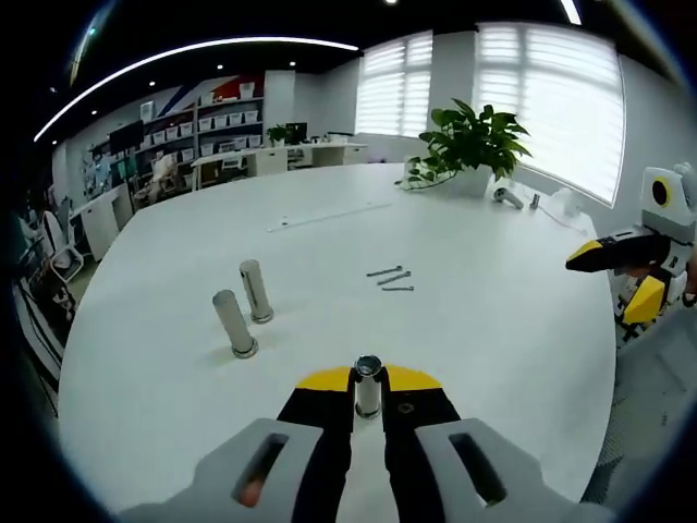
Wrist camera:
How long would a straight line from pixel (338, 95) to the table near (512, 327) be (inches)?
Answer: Best guess: 204.7 inches.
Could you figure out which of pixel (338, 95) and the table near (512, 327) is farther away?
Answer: Pixel (338, 95), I'd say.
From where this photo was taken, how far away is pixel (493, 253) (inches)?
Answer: Somewhere near 15.0 inches.
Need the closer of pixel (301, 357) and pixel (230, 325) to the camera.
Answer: That's pixel (230, 325).
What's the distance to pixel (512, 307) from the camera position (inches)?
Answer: The camera is 10.1 inches from pixel (512, 307).
